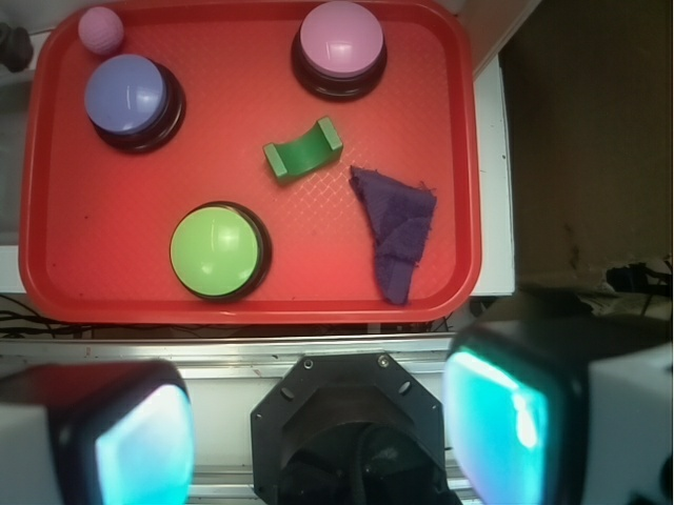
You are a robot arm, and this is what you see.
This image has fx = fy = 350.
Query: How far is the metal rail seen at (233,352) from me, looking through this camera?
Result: 286 millimeters
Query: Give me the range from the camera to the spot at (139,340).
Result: 294 millimeters
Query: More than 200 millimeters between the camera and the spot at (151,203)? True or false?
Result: true
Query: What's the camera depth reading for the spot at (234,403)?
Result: 289 millimeters
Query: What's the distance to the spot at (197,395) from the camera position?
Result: 288 millimeters
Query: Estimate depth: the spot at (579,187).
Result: 296 millimeters
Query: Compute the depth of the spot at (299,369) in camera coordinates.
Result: 271 millimeters
